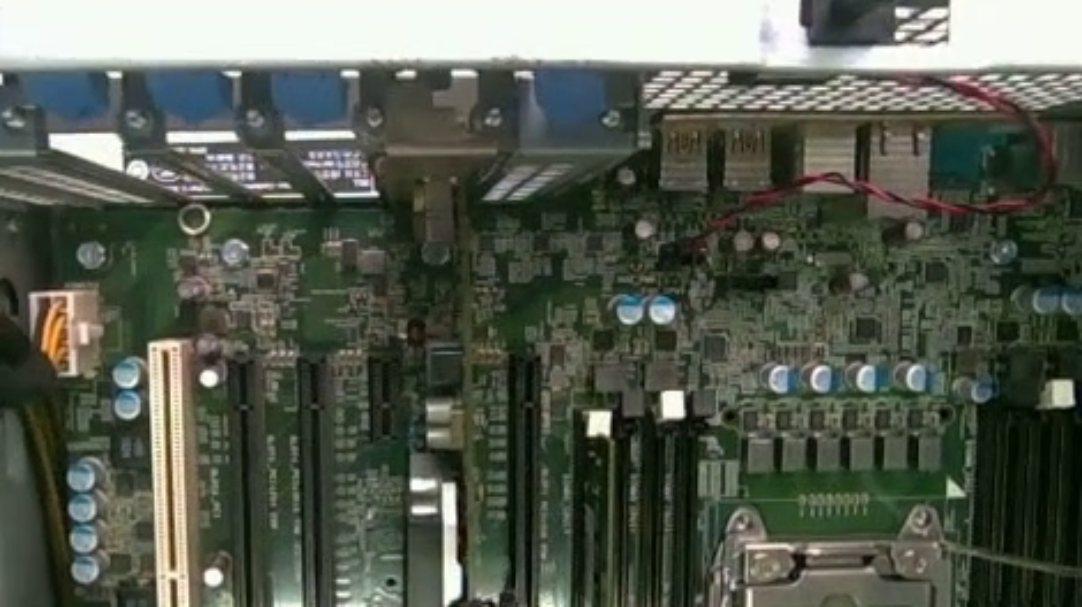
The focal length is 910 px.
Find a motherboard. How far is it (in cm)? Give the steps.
Pixel: (687, 440)
Opposite edges: (68, 439), (979, 457)
Apparent size = sqrt((979 - 68)**2 + (457 - 439)**2) = 911 px
Real size ~ 27.5 cm
Distance from the camera = focal length * real size / apparent size = 910 * 27.5 / 911 = 27.5 cm
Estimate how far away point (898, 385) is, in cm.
27.0
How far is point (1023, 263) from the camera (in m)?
0.272
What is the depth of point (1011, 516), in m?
0.273
